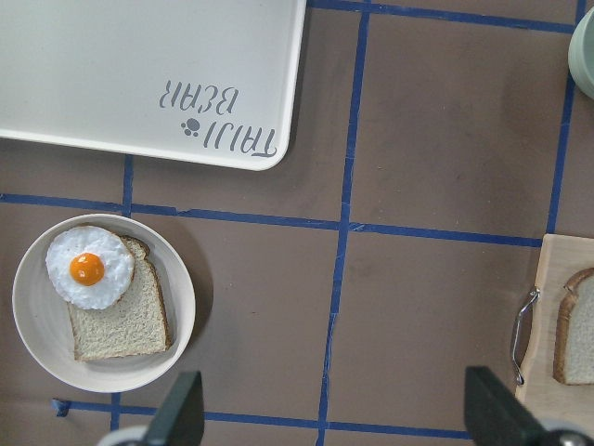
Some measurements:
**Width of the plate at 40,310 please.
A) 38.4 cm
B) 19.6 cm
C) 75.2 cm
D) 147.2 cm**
B

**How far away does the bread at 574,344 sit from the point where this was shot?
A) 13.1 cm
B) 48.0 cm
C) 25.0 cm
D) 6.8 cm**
B

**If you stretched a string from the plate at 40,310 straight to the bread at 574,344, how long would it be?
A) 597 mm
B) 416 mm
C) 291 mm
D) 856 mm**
A

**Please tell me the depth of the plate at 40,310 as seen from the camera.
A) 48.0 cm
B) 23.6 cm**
A

